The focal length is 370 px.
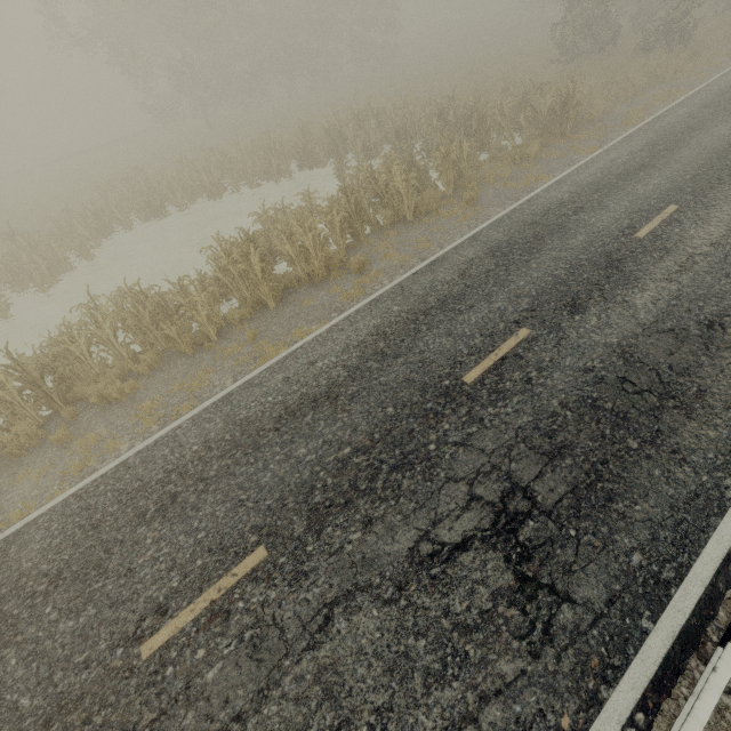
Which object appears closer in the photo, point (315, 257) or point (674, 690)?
point (674, 690)

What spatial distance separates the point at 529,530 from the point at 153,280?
16.0m

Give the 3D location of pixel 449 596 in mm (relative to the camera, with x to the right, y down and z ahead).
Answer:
(973, 2680, 4234)

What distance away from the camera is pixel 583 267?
797cm

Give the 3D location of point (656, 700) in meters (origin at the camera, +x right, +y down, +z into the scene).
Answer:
(2.74, 3.16, 3.44)

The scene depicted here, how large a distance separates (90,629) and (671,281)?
36.3 ft

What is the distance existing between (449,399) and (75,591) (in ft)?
20.4

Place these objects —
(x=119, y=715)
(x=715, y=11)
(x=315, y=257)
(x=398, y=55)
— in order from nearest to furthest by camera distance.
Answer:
(x=119, y=715)
(x=315, y=257)
(x=715, y=11)
(x=398, y=55)

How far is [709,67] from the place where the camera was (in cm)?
1697

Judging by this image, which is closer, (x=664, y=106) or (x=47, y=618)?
(x=47, y=618)

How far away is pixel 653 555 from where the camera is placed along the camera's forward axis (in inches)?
164

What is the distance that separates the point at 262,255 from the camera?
10.3 m

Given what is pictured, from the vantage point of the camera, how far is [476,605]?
13.5 feet

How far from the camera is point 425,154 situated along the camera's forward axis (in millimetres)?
16844

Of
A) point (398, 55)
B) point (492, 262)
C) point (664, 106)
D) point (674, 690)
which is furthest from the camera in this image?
point (398, 55)

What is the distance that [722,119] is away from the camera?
11977mm

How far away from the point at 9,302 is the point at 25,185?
28.1 m

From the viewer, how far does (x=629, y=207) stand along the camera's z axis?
9.33 metres

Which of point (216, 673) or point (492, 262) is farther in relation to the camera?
point (492, 262)

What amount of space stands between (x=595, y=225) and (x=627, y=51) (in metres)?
21.4

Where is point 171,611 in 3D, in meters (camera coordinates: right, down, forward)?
(-2.50, 3.18, 4.71)

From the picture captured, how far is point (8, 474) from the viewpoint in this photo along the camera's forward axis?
7.57m
